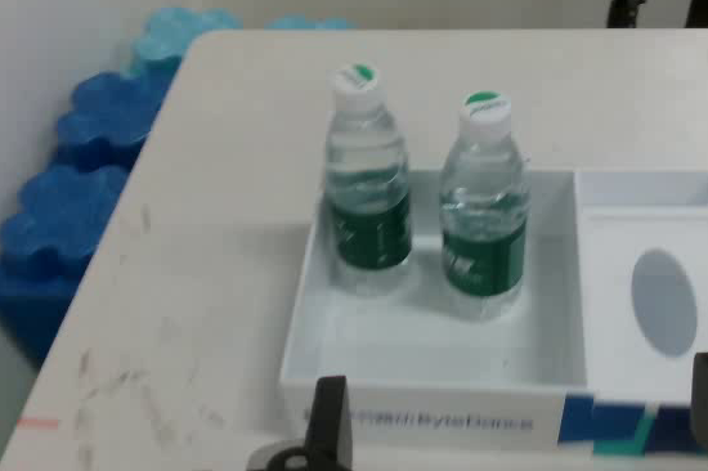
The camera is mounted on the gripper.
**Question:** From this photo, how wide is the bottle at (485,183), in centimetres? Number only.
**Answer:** 6

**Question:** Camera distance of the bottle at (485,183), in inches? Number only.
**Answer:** 19

